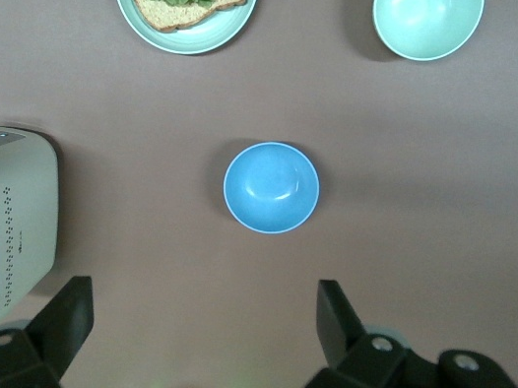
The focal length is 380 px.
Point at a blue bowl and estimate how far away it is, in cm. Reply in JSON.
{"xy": [271, 180], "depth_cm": 59.0}
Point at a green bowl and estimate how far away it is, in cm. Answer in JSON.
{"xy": [428, 3], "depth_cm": 51.7}
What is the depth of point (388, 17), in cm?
52.2
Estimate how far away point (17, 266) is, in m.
0.52
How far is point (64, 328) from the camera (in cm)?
12.5
